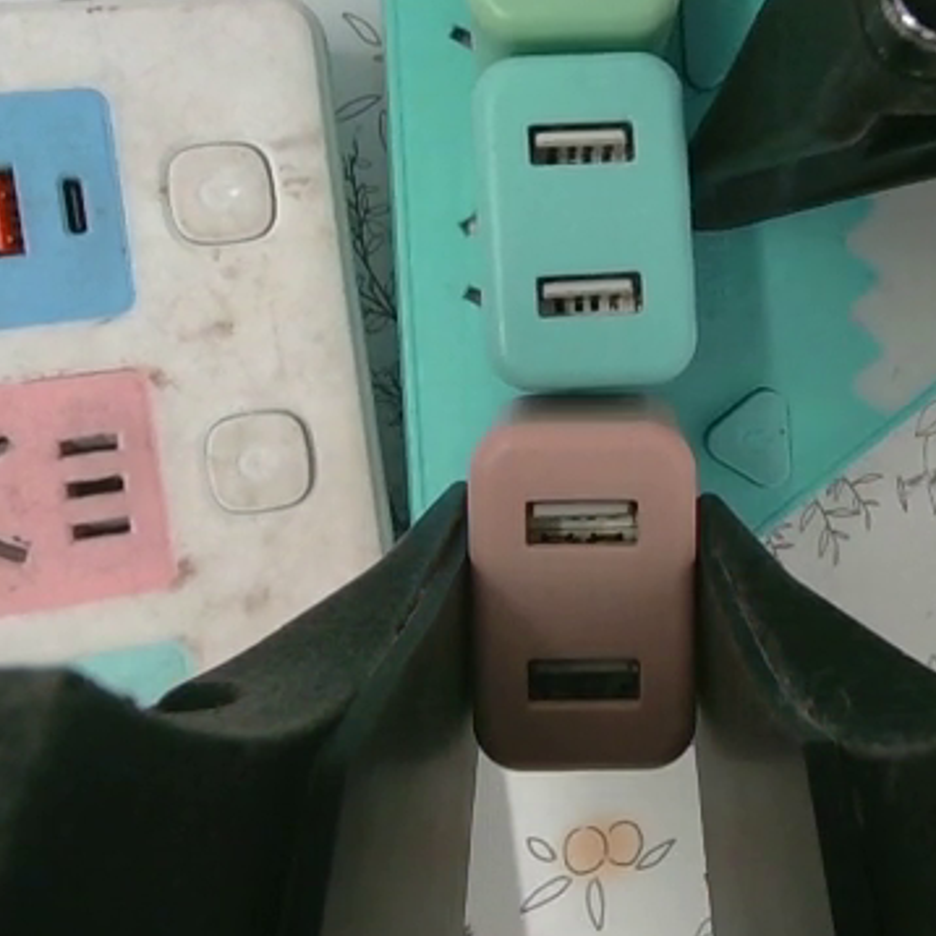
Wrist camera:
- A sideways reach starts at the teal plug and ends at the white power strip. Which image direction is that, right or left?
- Left.
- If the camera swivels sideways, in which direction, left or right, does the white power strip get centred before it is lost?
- Left.
